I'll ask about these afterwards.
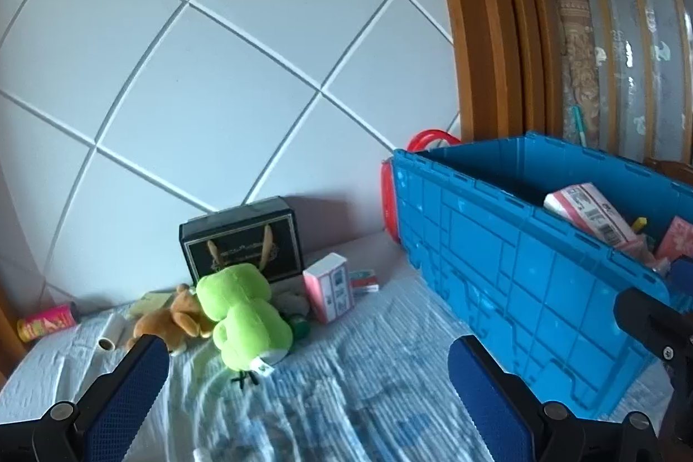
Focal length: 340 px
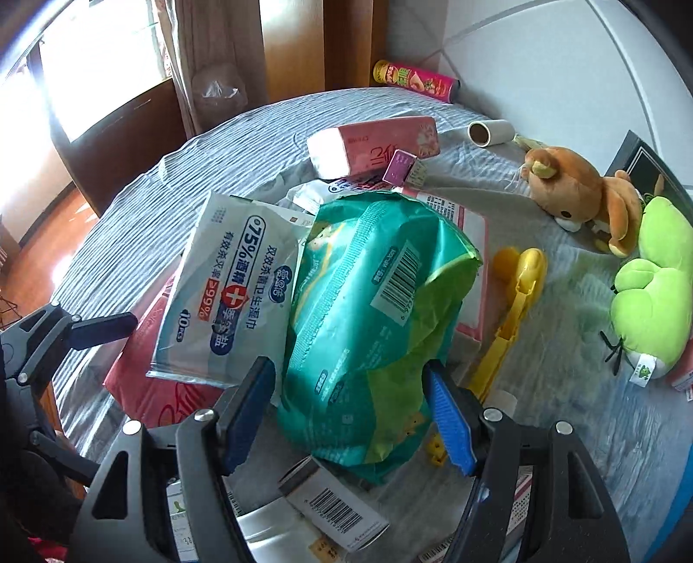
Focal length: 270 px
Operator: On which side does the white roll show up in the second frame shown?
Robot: right
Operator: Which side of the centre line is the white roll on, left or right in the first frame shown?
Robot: left
